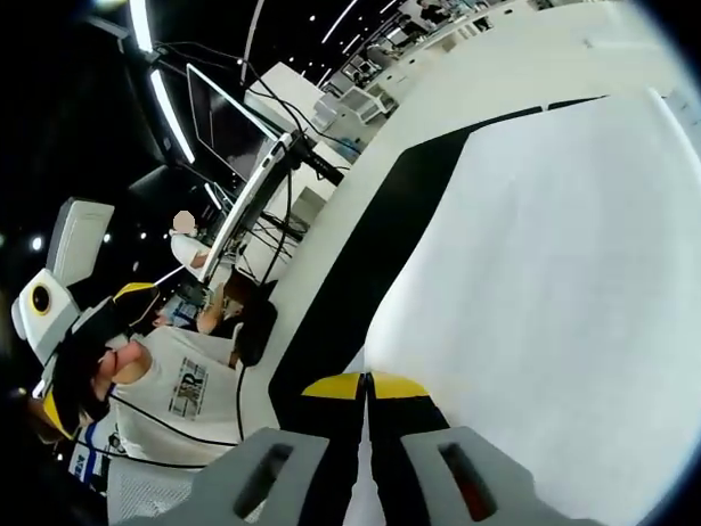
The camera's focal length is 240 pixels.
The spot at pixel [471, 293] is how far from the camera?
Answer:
97 mm.
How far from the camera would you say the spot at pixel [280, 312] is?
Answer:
293 mm.
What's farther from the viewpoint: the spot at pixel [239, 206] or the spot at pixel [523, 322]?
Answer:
The spot at pixel [239, 206].
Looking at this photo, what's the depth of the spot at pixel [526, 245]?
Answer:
83 mm.
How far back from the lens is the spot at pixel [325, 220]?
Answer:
356 mm.
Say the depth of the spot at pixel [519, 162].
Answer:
108 mm.
